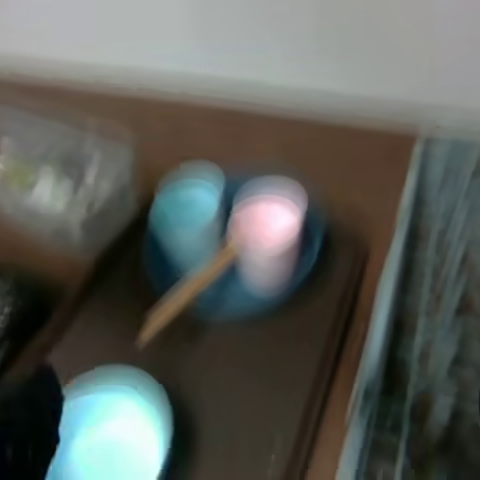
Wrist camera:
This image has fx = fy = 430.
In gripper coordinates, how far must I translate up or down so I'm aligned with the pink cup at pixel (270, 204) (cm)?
9.2 centimetres down
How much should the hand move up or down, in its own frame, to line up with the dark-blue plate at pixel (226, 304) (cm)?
19.3 centimetres down
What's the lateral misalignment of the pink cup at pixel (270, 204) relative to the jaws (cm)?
0.7 centimetres to the right
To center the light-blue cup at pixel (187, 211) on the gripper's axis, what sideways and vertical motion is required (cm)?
8.9 centimetres to the left; 10.9 centimetres down
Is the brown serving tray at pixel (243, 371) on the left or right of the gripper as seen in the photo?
Left
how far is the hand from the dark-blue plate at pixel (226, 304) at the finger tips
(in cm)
38.5 centimetres
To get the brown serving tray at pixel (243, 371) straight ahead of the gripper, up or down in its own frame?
Down
